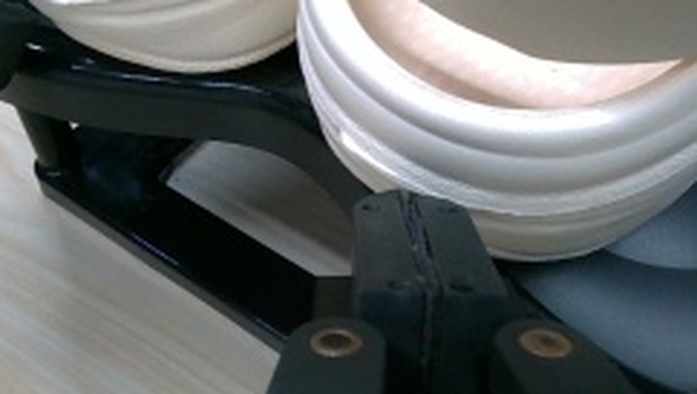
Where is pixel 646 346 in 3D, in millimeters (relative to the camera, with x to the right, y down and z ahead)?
(56, 28, 117)

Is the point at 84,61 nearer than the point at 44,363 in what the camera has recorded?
Yes

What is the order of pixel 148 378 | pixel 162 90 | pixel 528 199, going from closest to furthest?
pixel 528 199 < pixel 162 90 < pixel 148 378

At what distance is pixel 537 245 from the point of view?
120 mm

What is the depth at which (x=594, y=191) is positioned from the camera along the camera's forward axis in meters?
0.118

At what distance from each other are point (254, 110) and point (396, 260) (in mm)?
77

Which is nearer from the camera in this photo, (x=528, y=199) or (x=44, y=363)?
(x=528, y=199)

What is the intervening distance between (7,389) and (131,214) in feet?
0.249

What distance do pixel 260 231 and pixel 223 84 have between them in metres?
0.117

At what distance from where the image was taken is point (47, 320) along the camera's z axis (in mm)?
231

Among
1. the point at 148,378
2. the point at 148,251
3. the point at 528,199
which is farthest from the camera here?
the point at 148,251

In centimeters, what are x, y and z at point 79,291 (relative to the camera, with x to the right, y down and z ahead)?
(-10.3, 3.7, 23.9)

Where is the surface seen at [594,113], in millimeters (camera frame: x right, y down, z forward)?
(43, -15, 110)

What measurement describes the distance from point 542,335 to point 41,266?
0.225 meters

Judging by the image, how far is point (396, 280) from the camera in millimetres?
82

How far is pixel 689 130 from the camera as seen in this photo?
110 millimetres

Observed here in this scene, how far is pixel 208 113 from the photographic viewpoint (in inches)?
6.05

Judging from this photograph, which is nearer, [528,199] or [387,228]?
[387,228]

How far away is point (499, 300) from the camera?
7.7 centimetres

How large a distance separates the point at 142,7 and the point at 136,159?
13.8 cm

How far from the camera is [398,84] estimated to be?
119 millimetres

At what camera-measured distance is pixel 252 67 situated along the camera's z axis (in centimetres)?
15.5

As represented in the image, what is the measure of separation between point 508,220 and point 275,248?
15.8 cm
